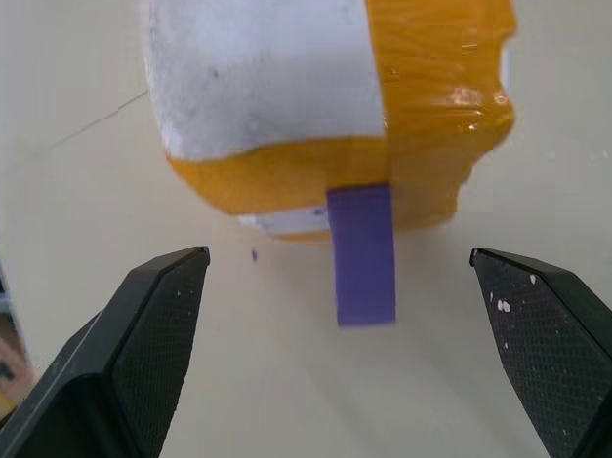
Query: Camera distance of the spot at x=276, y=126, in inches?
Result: approximately 2.9 in
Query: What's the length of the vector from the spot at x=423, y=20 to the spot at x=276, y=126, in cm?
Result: approximately 3.3 cm
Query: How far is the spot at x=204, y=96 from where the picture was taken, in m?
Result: approximately 0.073 m
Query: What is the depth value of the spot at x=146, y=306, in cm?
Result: approximately 6.9 cm
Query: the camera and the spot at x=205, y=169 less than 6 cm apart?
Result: no
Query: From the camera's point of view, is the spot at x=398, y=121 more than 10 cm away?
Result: no
